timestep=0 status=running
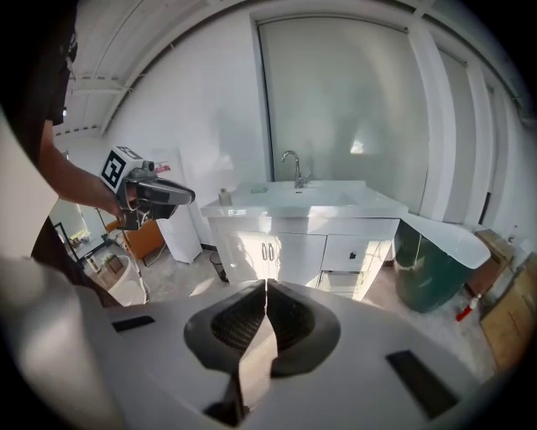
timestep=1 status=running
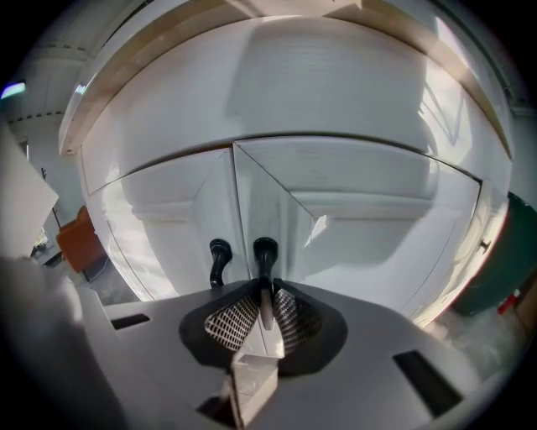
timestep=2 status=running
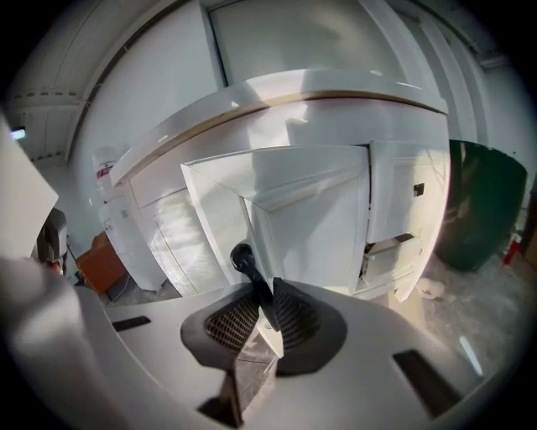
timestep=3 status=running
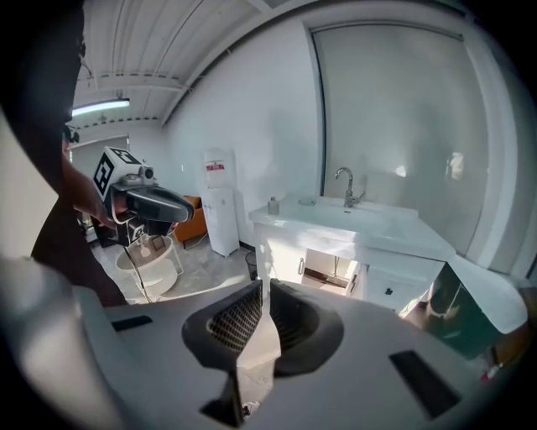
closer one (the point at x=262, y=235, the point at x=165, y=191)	the point at x=165, y=191
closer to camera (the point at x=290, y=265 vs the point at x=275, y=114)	the point at x=290, y=265
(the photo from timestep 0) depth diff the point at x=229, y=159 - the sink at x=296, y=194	5.7 inches
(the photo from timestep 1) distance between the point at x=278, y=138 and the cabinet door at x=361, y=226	3.2 inches
